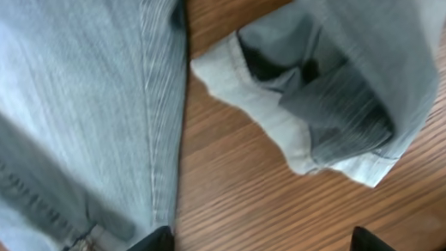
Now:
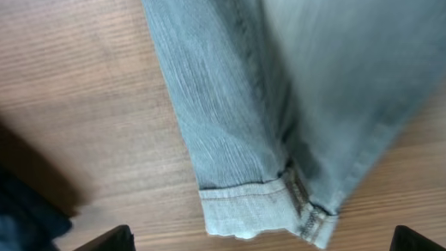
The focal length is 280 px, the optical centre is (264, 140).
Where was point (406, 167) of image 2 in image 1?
[238, 151]
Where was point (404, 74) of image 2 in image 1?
[170, 72]
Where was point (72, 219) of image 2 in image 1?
out of view
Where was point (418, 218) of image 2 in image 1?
[288, 196]
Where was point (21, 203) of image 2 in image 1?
out of view
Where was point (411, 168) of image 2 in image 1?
[243, 152]
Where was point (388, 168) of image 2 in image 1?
[220, 158]
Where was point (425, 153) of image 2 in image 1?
[245, 133]
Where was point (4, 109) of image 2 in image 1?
out of view
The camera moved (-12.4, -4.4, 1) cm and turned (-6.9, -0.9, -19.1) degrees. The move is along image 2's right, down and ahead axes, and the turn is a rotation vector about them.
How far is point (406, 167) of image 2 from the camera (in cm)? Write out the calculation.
Match in image 1: (238, 151)
Lens distortion: small
With the camera's turn undone = (238, 151) rotated by (6.9, 0.9, 19.1) degrees = (246, 109)
Parallax in x = 246 - 406 = -160 px
Pixels from centre = 246 - 264 = -18 px
Depth = (focal length * move right - pixels from centre * move ahead) / parallax = (280 * (-12.4) - (-18) * 1) / (-160) = (-3472 - (-18)) / (-160) = -3454 / (-160) = 21.6 cm
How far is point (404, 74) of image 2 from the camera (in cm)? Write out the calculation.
Match in image 1: (170, 72)
Lens distortion: small
With the camera's turn undone = (170, 72) rotated by (6.9, 0.9, 19.1) degrees = (205, 8)
Parallax in x = 205 - 404 = -199 px
Pixels from centre = 205 - 264 = -59 px
Depth = (focal length * move right - pixels from centre * move ahead) / parallax = (280 * (-12.4) - (-59) * 1) / (-199) = (-3472 - (-59)) / (-199) = -3413 / (-199) = 17.2 cm
